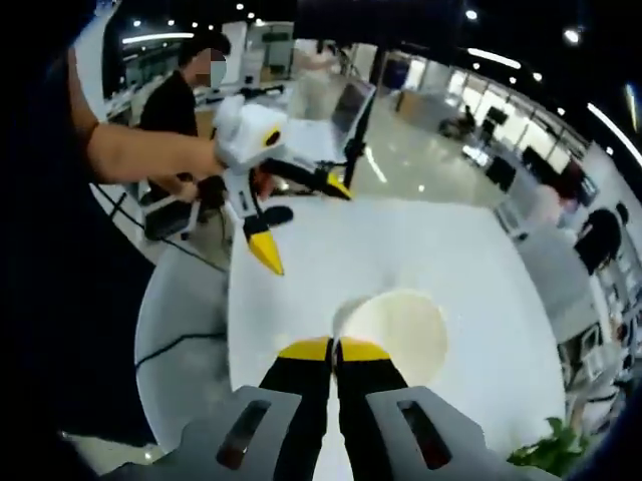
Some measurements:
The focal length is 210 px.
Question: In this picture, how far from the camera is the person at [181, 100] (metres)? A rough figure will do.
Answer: 0.67 m, roughly.

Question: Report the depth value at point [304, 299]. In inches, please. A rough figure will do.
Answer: Around 18 in.

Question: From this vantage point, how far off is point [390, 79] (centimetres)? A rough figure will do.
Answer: Approximately 433 cm.

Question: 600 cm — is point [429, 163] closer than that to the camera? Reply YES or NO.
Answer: YES.

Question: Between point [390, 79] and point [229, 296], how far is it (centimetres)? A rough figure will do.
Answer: approx 628 cm

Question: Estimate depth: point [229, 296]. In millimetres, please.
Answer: That's 435 mm.

